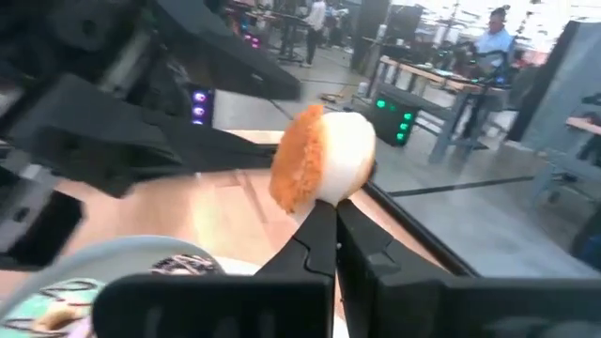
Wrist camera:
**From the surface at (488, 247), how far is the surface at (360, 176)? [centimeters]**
225.3

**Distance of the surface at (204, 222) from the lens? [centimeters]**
43.4

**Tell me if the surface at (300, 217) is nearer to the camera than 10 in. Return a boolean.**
True

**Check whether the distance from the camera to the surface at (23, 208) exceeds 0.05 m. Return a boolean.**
True

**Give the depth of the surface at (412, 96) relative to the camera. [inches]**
128.4

